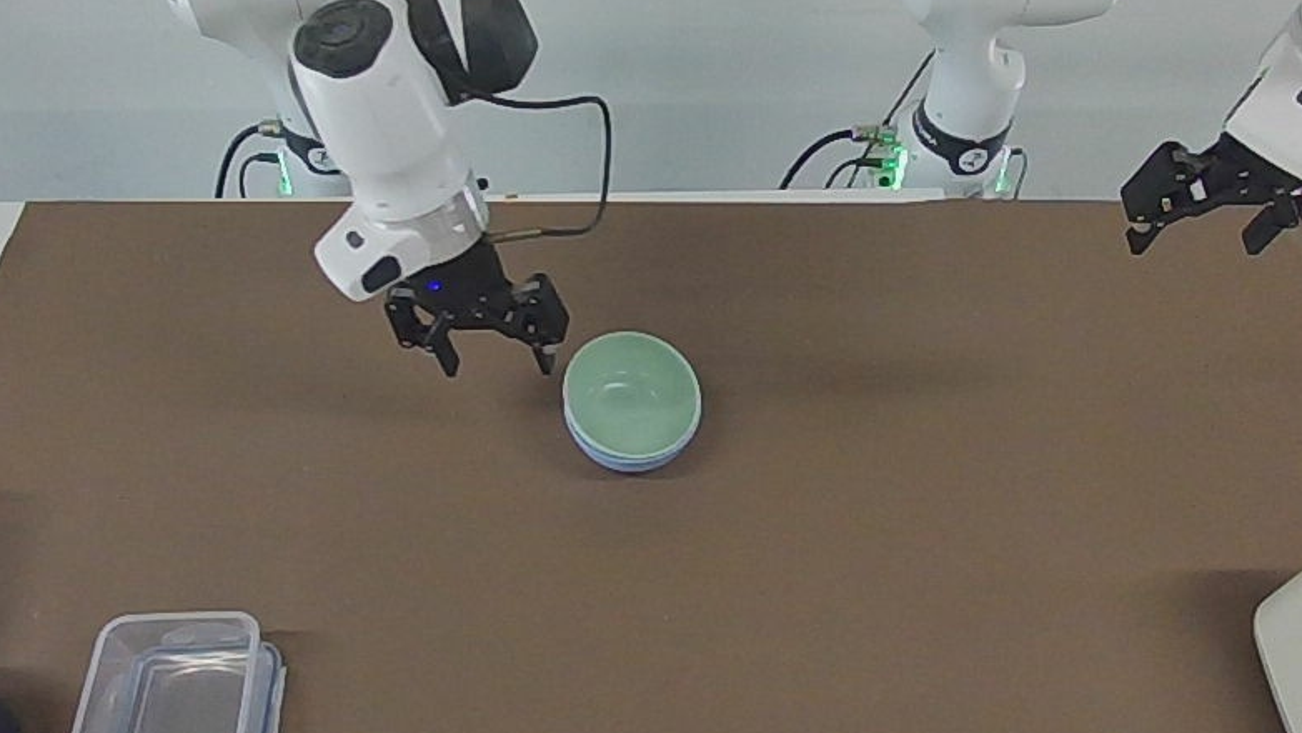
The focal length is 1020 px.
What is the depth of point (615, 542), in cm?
97.9
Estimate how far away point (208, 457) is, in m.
1.025
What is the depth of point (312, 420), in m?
1.055
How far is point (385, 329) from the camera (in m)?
1.123
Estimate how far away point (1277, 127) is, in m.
0.586
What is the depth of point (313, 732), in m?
0.869
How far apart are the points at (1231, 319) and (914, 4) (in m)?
0.505
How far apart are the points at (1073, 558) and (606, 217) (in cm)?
64.5
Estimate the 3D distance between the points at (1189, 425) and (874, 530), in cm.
37.1
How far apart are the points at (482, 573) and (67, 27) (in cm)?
135.7
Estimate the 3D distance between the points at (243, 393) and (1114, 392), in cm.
92.2
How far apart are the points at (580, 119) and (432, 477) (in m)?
1.107
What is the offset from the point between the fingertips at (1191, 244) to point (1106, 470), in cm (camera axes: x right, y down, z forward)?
4.7, 19.1, 25.1
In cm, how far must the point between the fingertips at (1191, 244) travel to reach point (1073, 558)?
33.0
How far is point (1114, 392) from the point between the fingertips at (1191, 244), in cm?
33.6
